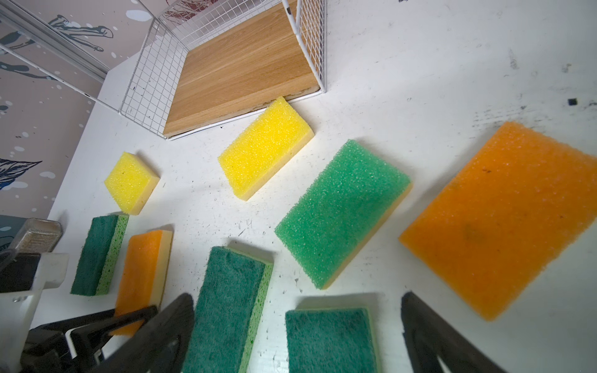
Question: Would a coin placed midway between the orange sponge at column 504, row 219 and the light green sponge at column 342, row 213 be on the left of the light green sponge at column 342, row 213 in the photo?
Answer: no

Question: Which is nearer the right edge of the frame, the orange sponge at column 504, row 219 or the light green sponge at column 342, row 213?
Answer: the orange sponge

